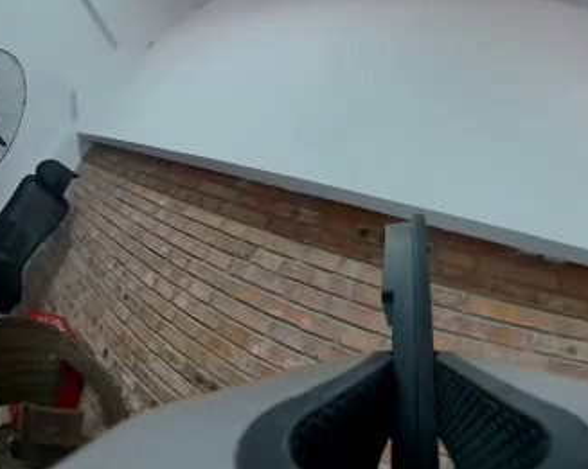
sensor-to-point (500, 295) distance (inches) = 21
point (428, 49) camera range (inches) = 33
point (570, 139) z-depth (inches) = 18
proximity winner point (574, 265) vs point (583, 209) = point (583, 209)
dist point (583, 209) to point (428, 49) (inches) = 34
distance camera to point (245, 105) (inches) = 43
